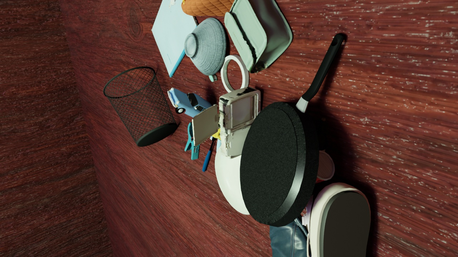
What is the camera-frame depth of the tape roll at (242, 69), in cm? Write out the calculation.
Opposite edges: (231, 54), (231, 91)
Real size parallel to the image plane ≈ 8.5 cm
Size in the image = 91 - 54 = 37 px
Focal length ≈ 330 px
Depth = focal length · real size / size in the image = 330 · 8.5 / 37 = 75.8 cm
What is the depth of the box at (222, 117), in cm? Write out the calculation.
Opposite edges: (232, 90), (232, 157)
Real size parallel to the image plane ≈ 13.7 cm
Size in the image = 157 - 90 = 67 px
Depth = focal length · real size / size in the image = 330 · 13.7 / 67 = 67.5 cm
